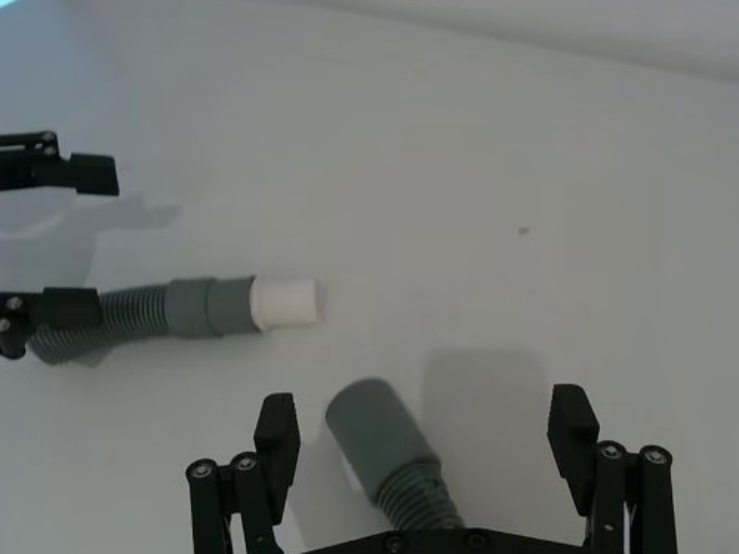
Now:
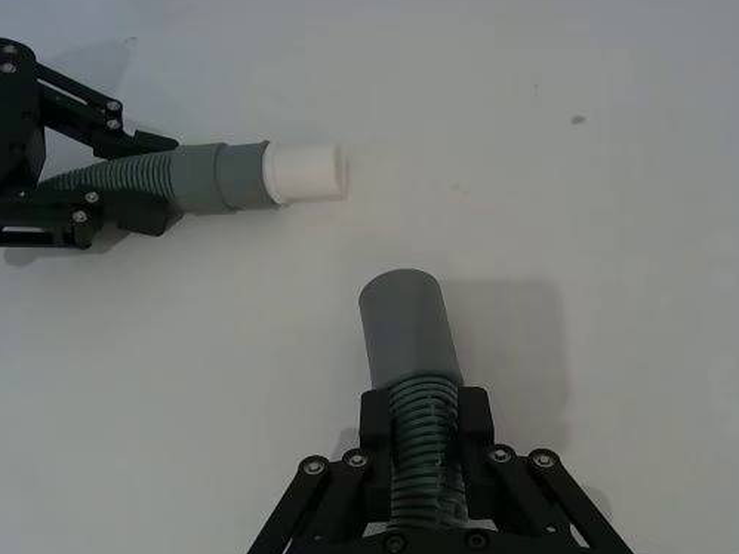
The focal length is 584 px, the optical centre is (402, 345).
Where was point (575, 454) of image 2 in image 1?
hidden
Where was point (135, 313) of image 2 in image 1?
[136, 431]
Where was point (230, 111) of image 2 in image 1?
[217, 242]
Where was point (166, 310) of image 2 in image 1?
[165, 427]
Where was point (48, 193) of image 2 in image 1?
moved
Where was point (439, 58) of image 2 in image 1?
[399, 190]
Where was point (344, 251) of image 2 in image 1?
[323, 366]
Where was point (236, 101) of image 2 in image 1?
[223, 233]
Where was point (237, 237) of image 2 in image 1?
[227, 357]
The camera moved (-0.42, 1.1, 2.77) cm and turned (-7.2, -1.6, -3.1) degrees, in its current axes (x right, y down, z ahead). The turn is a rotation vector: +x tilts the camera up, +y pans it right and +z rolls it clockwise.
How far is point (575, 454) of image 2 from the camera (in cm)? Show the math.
In image 1: hidden, so can't triangulate
Estimated depth ≈ 16.5 cm
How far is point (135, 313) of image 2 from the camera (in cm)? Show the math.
In image 1: (136, 431)
Lens distortion: small
With the camera's turn undone = (136, 431) rotated by (7.2, 1.6, 3.1) degrees = (156, 343)
Parallax in y = 343 - 313 = 30 px
Pixels from centre = 343 - 345 = -2 px
Depth = (focal length * move down - pixels from centre * move ahead) / parallax = (584 * 1.1 - (-2) * 2.77) / 30 = (642.4 - (-5.54)) / 30 = 647.94 / 30 = 21.6 cm
